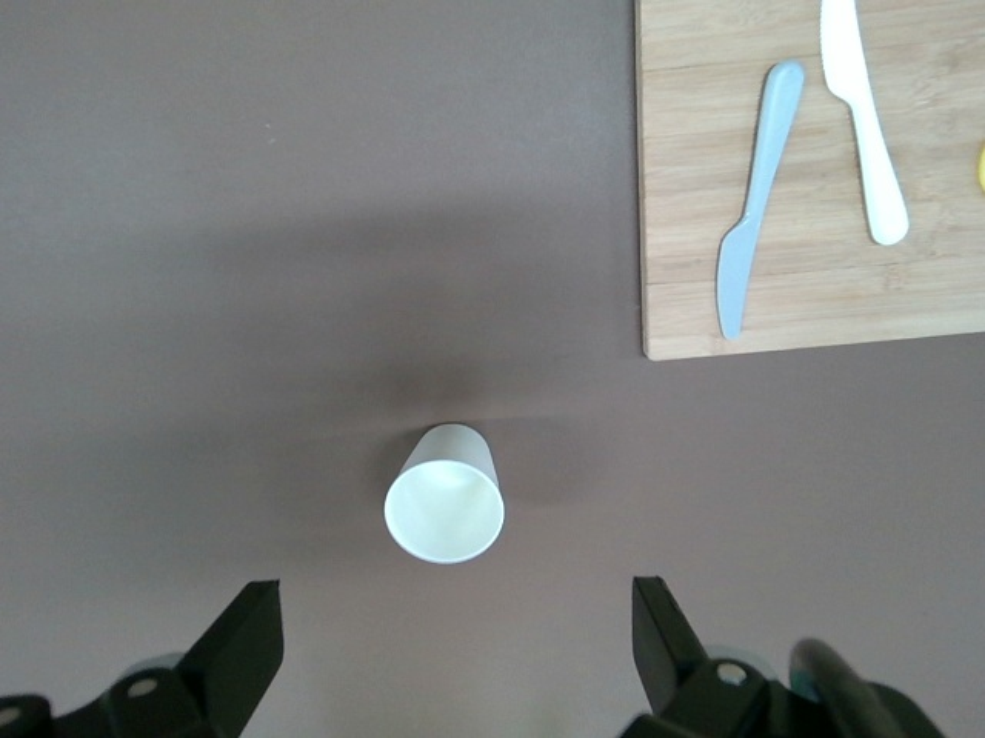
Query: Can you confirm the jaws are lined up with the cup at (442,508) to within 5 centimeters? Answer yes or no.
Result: No.
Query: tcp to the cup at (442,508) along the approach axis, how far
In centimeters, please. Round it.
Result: About 27 centimeters.
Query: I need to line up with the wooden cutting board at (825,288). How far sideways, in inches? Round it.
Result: Right: 9 inches.
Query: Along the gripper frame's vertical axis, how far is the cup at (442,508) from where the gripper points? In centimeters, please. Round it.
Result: Down: 7 centimeters.
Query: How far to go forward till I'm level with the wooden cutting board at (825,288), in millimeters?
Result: About 247 millimeters.
